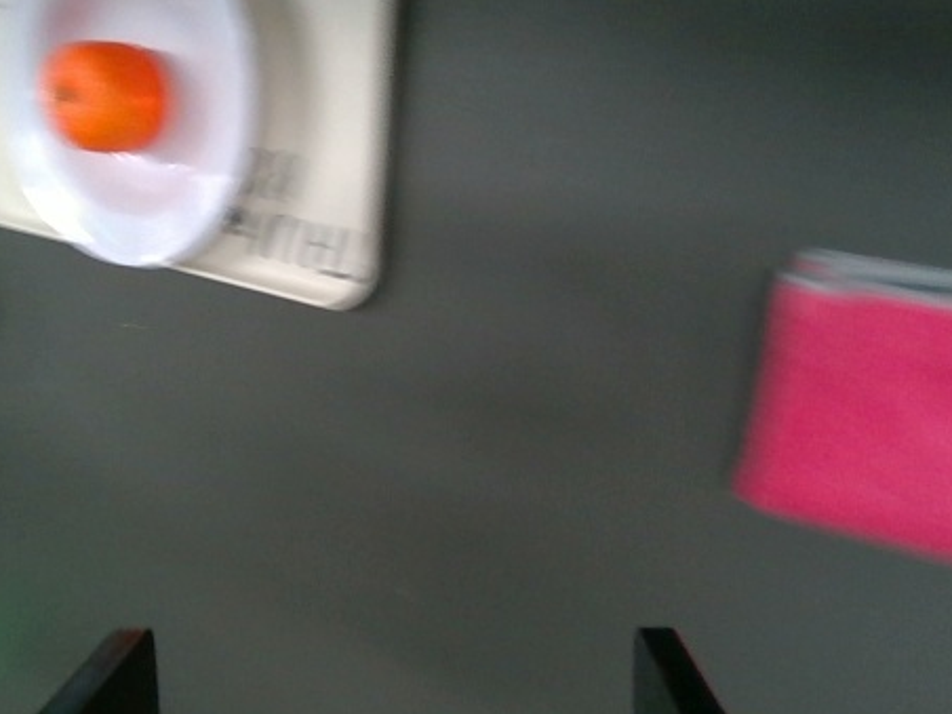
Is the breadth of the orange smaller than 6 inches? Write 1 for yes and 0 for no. 1
